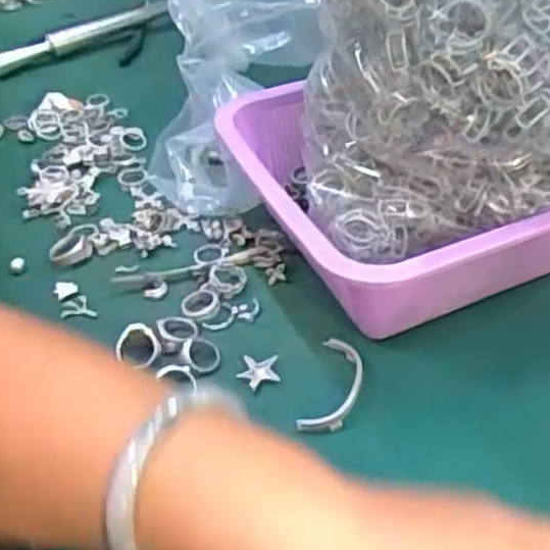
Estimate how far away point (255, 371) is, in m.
0.436
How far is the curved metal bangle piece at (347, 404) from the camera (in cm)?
42.4
